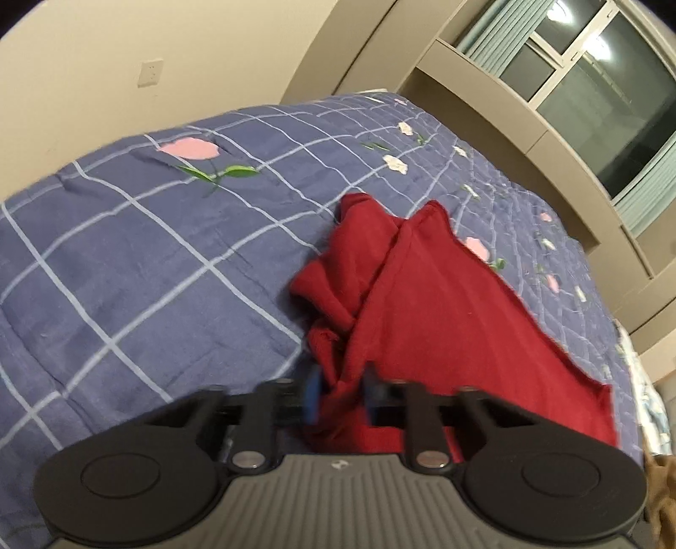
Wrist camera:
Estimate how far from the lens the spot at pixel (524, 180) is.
Approximately 57.2 inches
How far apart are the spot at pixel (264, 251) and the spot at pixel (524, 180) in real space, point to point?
Approximately 69.2 inches
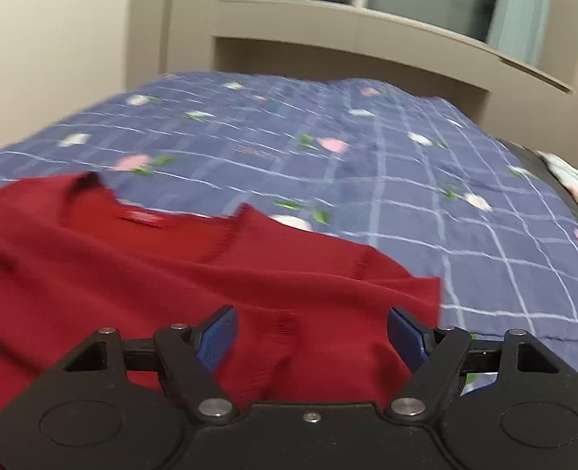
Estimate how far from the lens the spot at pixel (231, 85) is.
Approximately 33.0 inches
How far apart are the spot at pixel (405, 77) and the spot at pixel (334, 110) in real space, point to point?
Approximately 39.7 inches
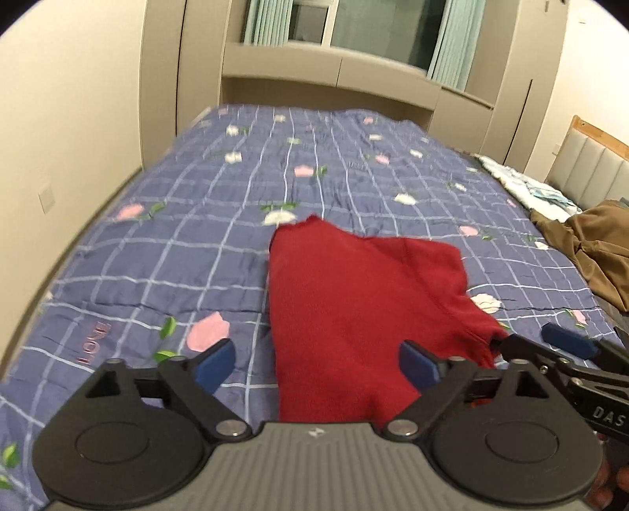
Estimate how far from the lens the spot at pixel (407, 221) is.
Approximately 20.4 inches
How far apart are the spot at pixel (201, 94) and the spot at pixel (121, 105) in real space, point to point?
Approximately 20.0 inches
